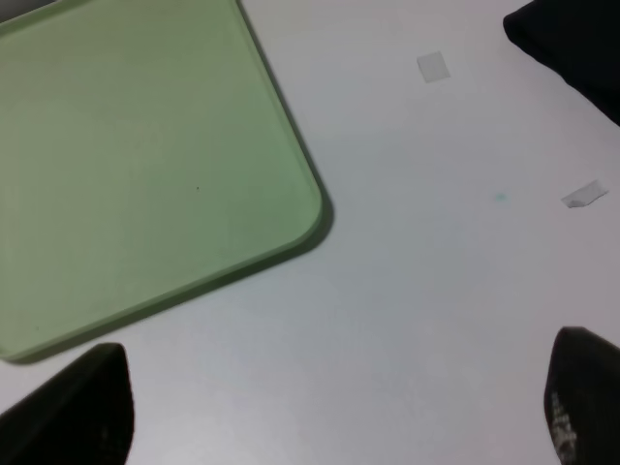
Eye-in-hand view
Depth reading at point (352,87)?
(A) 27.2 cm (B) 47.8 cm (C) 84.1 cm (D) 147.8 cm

(B)

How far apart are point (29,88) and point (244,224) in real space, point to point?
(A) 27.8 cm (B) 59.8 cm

(A)

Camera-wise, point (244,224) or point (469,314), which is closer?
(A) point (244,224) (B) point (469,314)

(B)

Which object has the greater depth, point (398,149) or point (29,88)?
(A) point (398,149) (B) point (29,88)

(B)

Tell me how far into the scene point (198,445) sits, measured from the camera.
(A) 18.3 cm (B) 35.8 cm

(B)

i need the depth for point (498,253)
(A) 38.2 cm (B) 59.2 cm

(A)

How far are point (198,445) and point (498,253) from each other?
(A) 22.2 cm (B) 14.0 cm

(A)

